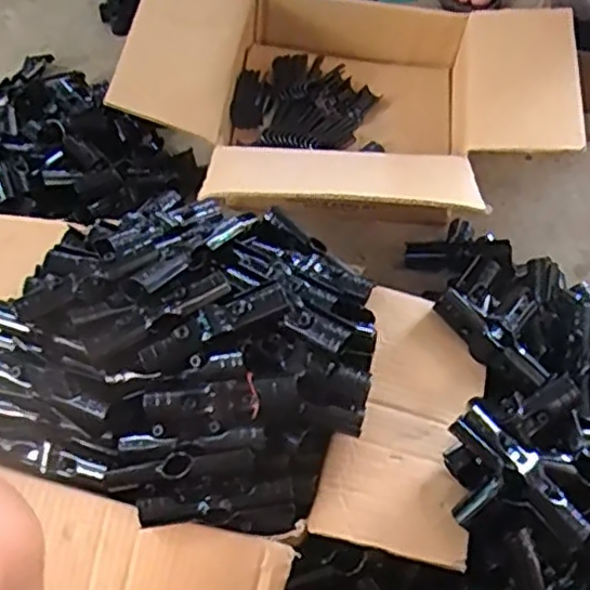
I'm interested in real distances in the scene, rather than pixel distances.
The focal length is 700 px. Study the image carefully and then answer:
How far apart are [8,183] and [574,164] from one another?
78.7cm

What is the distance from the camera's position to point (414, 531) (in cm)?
59.8

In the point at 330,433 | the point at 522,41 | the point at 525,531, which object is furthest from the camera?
the point at 522,41

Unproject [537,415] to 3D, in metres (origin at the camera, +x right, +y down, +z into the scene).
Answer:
(0.213, 0.106, 0.615)

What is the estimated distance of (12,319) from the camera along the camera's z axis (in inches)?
26.13

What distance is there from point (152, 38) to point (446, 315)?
47.7cm

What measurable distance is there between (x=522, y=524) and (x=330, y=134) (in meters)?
0.633

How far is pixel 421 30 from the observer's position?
3.352 ft

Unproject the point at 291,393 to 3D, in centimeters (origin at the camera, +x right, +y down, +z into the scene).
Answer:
(-0.3, 8.1, 57.5)

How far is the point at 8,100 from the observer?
100.7cm

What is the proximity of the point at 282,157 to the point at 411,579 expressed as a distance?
1.567ft

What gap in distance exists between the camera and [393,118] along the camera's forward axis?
3.389 feet

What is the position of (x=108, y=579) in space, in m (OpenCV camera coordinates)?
(-0.161, 0.246, 0.600)

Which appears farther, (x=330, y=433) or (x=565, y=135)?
(x=565, y=135)

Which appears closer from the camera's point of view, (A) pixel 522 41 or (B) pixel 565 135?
(B) pixel 565 135

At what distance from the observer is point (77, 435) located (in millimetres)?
634

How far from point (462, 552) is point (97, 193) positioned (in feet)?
2.008

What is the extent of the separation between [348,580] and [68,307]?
0.342 m

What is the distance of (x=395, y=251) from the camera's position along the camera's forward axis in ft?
3.162

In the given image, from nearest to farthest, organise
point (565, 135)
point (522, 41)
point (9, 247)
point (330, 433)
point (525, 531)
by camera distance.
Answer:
point (525, 531)
point (330, 433)
point (9, 247)
point (565, 135)
point (522, 41)

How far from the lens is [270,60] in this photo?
987 mm

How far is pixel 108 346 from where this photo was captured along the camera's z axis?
576 millimetres

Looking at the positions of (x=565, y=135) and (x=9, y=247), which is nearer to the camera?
(x=9, y=247)
